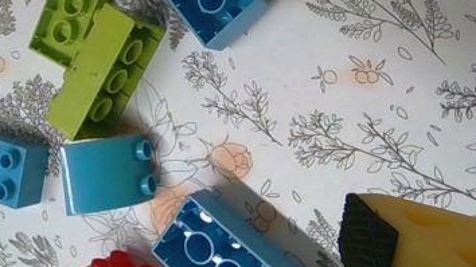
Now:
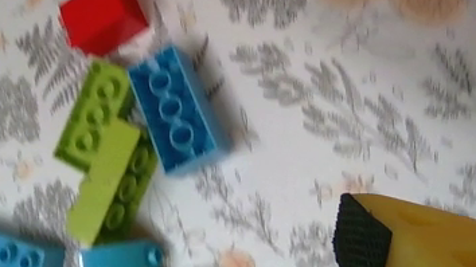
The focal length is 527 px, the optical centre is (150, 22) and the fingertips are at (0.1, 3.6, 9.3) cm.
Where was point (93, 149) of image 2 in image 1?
[73, 39]
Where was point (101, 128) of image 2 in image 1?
[81, 16]
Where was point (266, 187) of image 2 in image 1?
[264, 74]
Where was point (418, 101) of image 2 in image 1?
out of view
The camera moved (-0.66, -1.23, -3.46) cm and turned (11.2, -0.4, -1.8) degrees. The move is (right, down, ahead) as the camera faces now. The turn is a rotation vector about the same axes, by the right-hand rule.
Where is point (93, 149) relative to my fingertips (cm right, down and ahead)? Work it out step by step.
Match in image 1: (73, 39)
Lens distortion: small
Corrected for the turn = (73, 39) rotated by (-11.2, 0.4, 1.8) degrees = (73, 142)
Disparity in x = 73 - 93 = -20 px
Pixels from centre = 73 - 150 = -77 px
Depth = (focal length * move right - pixels from centre * move ahead) / disparity = (527 * (-0.66) - (-77) * (-3.46)) / (-20) = (-347.82 - 266.42) / (-20) = -614.24 / (-20) = 30.7 cm
Right of the camera = (x - centre x) * depth / focal length = (93 - 150) * 30.7 / 527 = -3.3 cm
Down from the camera = (y - centre y) * depth / focal length = (149 - 22) * 30.7 / 527 = 7.4 cm
Offset = (right, down, depth) - fingertips = (-3.3, 7.4, 30.7) - (0.1, 3.6, 9.3) = (-3.4, 3.8, 21.4) cm
Between the fingers? no
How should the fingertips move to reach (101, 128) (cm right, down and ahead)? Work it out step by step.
Match in image 1: (81, 16)
Lens distortion: small
Corrected for the turn = (81, 16) rotated by (-11.2, 0.4, 1.8) degrees = (82, 118)
Disparity in x = 82 - 101 = -19 px
Pixels from centre = 82 - 150 = -68 px
Depth = (focal length * move right - pixels from centre * move ahead) / disparity = (527 * (-0.66) - (-68) * (-3.46)) / (-19) = (-347.82 - 235.28) / (-19) = -583.1 / (-19) = 30.7 cm
Right of the camera = (x - centre x) * depth / focal length = (101 - 150) * 30.7 / 527 = -2.9 cm
Down from the camera = (y - centre y) * depth / focal length = (128 - 22) * 30.7 / 527 = 6.2 cm
Offset = (right, down, depth) - fingertips = (-2.9, 6.2, 30.7) - (0.1, 3.6, 9.3) = (-3.0, 2.6, 21.4) cm
Between the fingers? no
